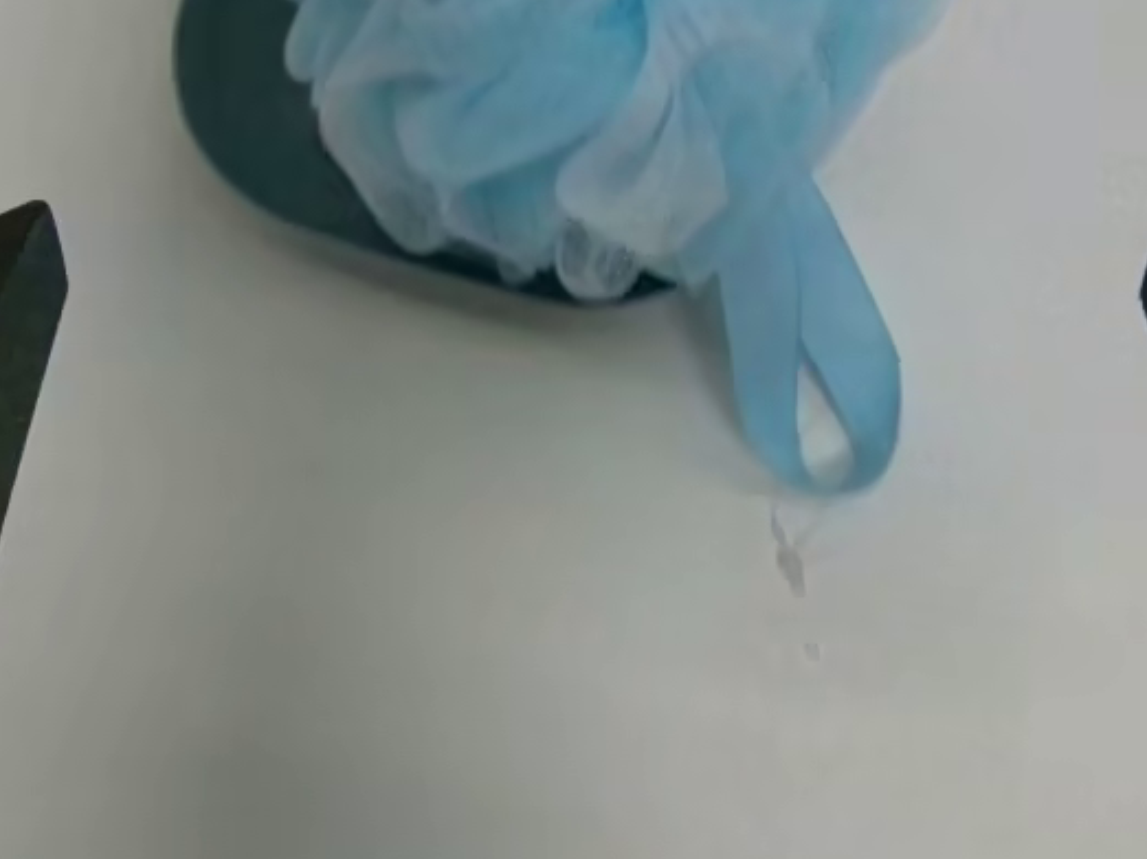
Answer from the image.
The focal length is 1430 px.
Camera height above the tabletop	31 centimetres
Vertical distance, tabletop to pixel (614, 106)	10 centimetres
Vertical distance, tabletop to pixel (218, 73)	2 centimetres
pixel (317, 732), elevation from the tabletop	0 centimetres
